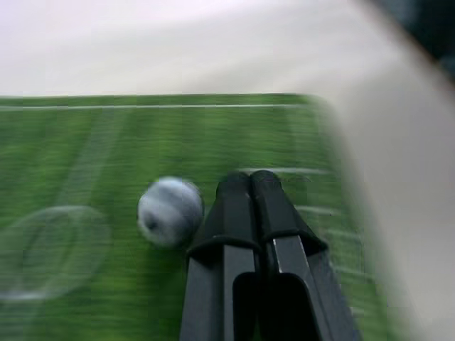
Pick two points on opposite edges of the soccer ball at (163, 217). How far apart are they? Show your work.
True size ≈ 2.5 cm
Opposite edges: (144, 237), (195, 186)
Size in pixels = sqrt((195 - 144)^2 + (237 - 186)^2) = 72 px
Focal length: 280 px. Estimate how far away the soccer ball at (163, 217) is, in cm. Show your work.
Depth = focal length * true size / size in pixels = 280 * 2.5 / 72 = 9.7 cm
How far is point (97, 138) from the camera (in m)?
0.142
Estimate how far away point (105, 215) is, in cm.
11.4
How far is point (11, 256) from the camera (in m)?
0.109
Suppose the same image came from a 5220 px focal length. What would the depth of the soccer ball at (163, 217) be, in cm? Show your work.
Depth = focal length * true size / size in pixels = 5220 * 2.5 / 72 = 181.2 cm
